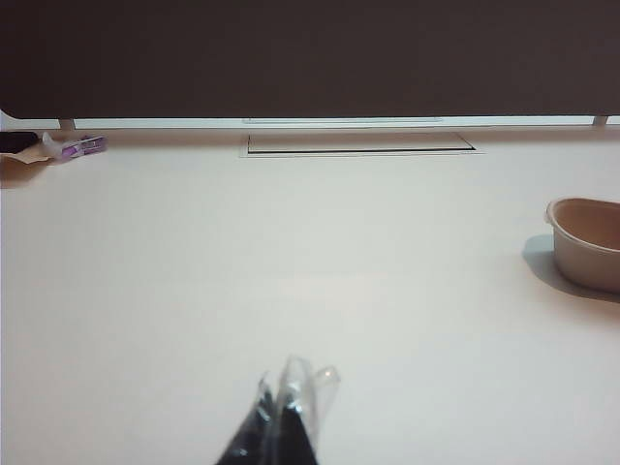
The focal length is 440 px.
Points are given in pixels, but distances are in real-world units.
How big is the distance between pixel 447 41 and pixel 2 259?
710 mm

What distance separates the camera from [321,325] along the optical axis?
0.35 m

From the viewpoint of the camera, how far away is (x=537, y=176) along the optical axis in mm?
635

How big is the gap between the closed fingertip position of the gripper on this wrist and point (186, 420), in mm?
205

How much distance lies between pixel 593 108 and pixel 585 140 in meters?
0.11

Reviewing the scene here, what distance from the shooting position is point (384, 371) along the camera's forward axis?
0.31 metres

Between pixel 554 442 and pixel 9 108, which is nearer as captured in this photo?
pixel 554 442

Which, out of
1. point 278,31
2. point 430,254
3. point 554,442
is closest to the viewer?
point 554,442

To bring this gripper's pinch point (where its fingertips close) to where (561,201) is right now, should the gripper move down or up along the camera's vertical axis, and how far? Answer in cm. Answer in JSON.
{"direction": "up", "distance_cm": 7.1}

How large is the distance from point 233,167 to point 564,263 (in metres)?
0.44

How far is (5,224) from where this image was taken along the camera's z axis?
0.48 metres

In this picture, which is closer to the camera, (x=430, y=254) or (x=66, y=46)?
(x=430, y=254)

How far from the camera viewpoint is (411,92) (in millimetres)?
796

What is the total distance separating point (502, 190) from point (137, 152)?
0.54 m

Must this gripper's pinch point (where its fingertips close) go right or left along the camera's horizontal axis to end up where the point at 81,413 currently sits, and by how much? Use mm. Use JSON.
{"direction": "left", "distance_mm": 137}

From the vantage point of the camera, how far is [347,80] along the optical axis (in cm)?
77.4

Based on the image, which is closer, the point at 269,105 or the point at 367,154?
the point at 367,154

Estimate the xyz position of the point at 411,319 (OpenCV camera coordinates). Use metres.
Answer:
(0.076, 0.070, 0.358)

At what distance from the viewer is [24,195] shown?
1.794 ft

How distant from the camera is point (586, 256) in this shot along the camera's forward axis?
372 millimetres

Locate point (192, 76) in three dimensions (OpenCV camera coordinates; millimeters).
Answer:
(-213, -267, 748)

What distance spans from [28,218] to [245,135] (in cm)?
38.1

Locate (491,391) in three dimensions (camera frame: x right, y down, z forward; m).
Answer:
(0.116, 0.105, 0.295)

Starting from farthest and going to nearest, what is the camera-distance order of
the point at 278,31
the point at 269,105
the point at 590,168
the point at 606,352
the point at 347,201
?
the point at 269,105
the point at 278,31
the point at 590,168
the point at 347,201
the point at 606,352

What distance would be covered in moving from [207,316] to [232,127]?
527 millimetres

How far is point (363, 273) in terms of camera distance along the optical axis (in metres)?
0.41

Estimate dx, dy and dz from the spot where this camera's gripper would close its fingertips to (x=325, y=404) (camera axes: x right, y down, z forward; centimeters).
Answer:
(1.4, 7.2, 18.8)
